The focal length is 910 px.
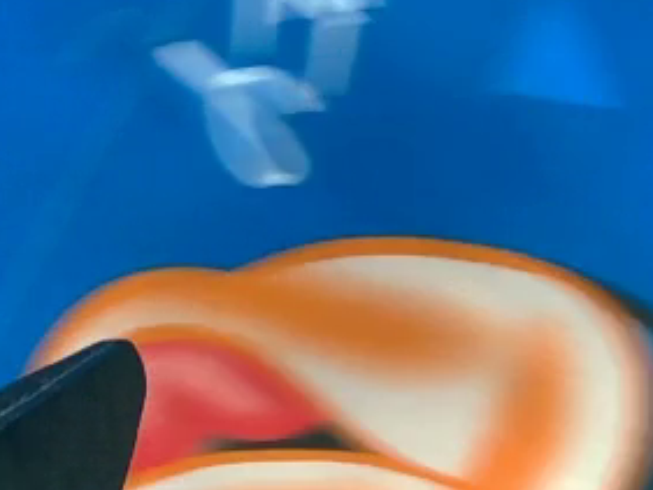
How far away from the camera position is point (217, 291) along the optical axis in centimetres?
25.9

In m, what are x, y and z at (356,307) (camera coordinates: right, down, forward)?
(0.009, 0.018, 0.260)

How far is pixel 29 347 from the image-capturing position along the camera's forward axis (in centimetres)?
26.1

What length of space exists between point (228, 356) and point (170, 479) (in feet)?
0.135

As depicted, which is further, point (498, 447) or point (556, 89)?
point (498, 447)

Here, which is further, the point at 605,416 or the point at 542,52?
the point at 605,416

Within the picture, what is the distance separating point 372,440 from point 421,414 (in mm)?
16

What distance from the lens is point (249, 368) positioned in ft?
0.865

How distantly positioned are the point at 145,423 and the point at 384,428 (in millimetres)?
69

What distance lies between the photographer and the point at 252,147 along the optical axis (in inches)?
9.89

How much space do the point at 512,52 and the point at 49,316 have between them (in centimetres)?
14.6

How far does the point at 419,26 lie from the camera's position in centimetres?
24.5

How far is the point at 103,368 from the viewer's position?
13.8 centimetres

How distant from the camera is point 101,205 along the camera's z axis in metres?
0.254

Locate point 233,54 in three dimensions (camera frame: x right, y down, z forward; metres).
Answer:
(-0.024, -0.050, 0.246)

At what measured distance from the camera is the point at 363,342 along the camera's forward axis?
0.263 metres

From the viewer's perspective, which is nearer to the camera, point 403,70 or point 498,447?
point 403,70

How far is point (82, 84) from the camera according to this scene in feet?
0.812

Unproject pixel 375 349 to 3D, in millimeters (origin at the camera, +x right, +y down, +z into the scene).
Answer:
(15, 30, 263)

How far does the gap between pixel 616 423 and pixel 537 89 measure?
0.104 m
